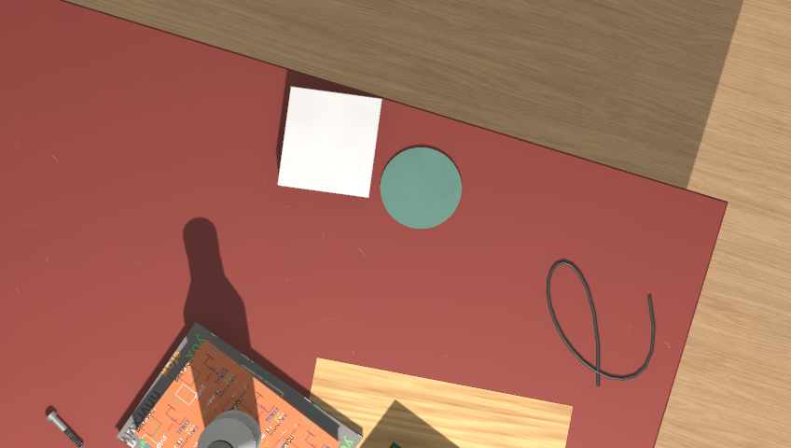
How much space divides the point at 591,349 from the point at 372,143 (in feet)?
1.114

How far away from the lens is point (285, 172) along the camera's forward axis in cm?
251.4

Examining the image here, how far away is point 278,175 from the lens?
255.9 centimetres

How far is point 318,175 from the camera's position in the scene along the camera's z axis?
2514 millimetres

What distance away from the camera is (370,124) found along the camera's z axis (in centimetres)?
251.5

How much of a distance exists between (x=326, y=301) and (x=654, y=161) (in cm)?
104.1

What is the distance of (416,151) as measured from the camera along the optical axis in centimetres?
255.6

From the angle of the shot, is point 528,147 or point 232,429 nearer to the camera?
point 232,429

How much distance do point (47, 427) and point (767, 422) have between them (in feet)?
4.334

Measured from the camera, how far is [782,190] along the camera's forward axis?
346.8 cm

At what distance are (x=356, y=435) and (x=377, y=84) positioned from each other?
1029mm

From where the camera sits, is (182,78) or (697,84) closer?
(182,78)

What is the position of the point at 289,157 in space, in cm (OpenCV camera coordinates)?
(-11.7, -7.4, 251.4)

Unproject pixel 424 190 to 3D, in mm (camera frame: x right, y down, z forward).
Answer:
(33, -37, 2556)

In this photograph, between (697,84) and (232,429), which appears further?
(697,84)

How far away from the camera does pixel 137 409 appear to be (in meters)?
2.539

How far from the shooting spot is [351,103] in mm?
2516
